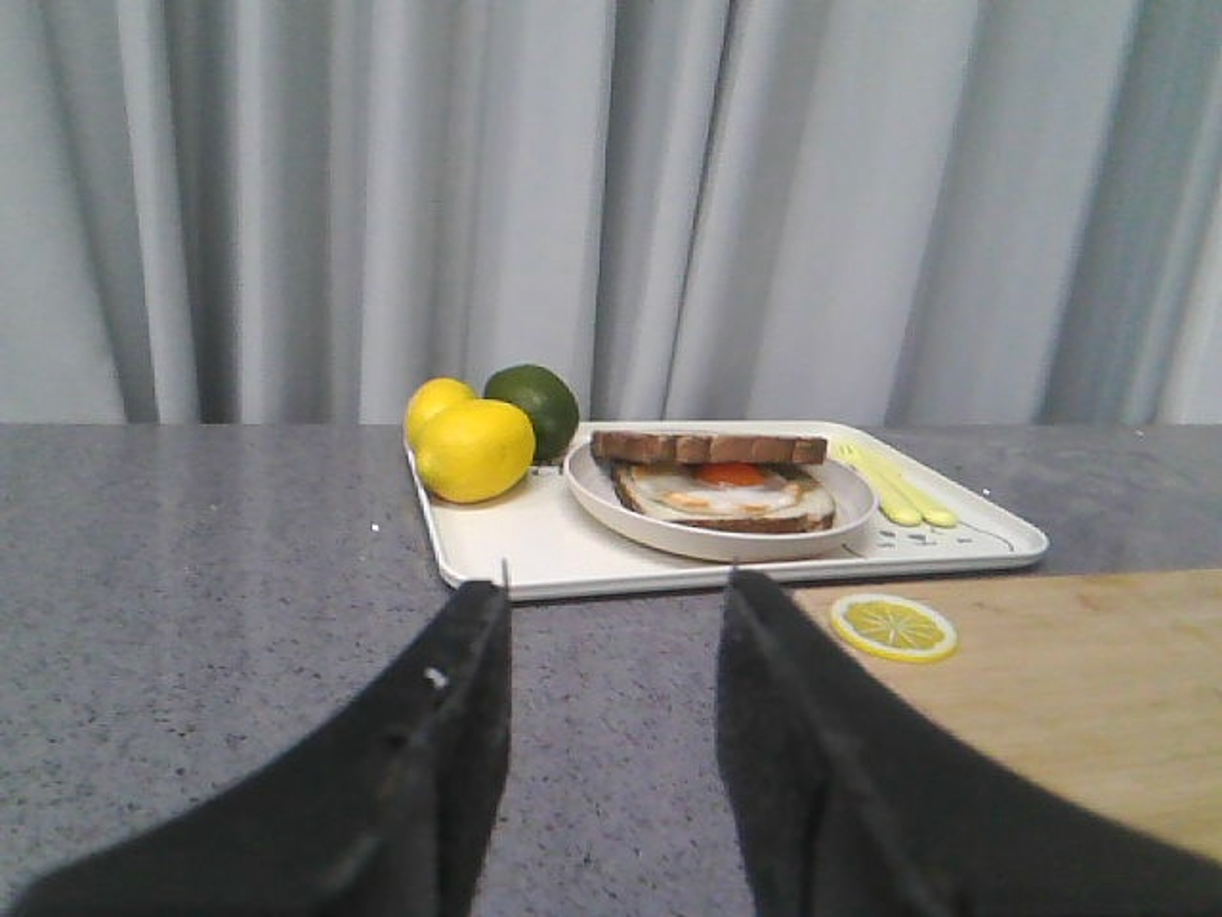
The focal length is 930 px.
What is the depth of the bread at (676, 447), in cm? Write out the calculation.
Real size ≈ 15.2 cm
Edge pixels: (590, 446), (825, 451)
Size in the image = √((825 - 590)² + (451 - 446)²) = 235 px
Distance = focal length × real size / size in the image = 930 × 15.2 / 235 = 60.2 cm
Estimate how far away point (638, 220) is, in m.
0.756
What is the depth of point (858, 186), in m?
0.821
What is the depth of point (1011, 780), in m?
0.071
